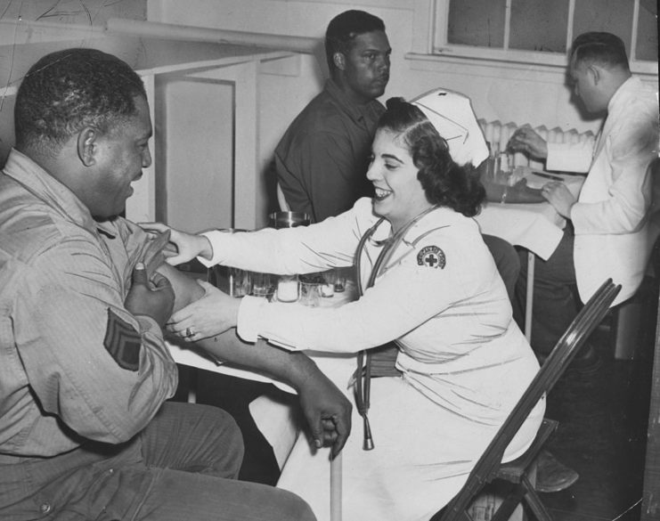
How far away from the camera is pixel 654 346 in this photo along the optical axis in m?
1.52

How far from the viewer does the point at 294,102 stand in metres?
5.20

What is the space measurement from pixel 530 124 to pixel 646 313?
1660mm

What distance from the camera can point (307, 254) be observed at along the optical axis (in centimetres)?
244

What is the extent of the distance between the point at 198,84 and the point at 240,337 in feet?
10.4

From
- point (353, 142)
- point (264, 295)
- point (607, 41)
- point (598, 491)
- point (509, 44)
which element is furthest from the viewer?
point (509, 44)

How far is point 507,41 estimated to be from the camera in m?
4.98

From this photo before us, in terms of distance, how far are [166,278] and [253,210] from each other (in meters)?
2.98

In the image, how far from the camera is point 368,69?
3719mm

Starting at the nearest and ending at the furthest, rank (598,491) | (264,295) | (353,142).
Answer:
(264,295)
(598,491)
(353,142)

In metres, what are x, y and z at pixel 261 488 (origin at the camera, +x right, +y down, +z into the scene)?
(-0.13, 0.44, 1.69)

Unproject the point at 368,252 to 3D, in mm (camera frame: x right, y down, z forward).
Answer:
(100, -21, 2262)

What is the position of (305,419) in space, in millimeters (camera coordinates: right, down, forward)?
(-59, 391, 2123)

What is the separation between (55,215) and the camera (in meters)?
1.49

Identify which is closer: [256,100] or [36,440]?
[36,440]

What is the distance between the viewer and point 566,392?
3.59 metres

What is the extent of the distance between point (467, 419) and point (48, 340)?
106 cm

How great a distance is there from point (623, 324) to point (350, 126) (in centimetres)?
164

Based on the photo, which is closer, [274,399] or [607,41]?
[274,399]

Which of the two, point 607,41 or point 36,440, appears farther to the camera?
point 607,41

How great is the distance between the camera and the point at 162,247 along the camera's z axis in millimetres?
2127

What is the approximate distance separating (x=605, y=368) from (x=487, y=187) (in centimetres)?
98

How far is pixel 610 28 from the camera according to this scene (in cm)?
479
